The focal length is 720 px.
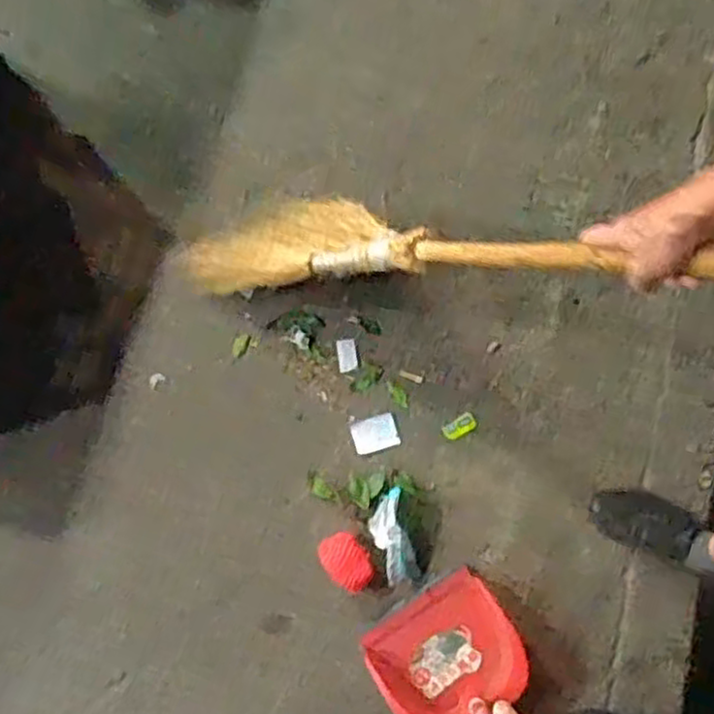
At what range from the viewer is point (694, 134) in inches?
63.01

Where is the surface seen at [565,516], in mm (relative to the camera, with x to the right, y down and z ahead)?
(396, 305, 1337)

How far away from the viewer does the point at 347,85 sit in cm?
156.7

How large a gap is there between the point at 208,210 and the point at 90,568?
30.18 inches

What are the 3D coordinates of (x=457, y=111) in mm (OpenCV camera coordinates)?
(221, -533, 1597)

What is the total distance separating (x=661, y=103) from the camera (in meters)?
1.606

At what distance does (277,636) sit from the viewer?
128.6 cm

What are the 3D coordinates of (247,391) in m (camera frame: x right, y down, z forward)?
(-0.210, 0.069, 1.404)

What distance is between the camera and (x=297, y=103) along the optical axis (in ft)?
5.130

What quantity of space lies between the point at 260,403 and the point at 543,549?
605 millimetres

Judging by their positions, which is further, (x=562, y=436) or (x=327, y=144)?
(x=327, y=144)

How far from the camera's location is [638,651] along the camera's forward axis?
1.240 m

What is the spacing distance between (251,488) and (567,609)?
2.036 feet

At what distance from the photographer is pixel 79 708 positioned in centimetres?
125.3

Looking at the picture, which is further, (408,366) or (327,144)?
(327,144)

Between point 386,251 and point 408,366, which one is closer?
point 386,251

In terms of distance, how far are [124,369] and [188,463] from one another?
21.9cm

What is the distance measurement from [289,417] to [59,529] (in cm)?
46.3

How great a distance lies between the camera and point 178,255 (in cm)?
147.4

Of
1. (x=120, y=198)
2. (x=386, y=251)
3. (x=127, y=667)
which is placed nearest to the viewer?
(x=386, y=251)

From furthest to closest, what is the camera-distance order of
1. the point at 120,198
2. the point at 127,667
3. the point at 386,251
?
1. the point at 120,198
2. the point at 127,667
3. the point at 386,251

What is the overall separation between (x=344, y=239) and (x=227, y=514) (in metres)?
0.550

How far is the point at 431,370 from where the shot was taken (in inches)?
55.35
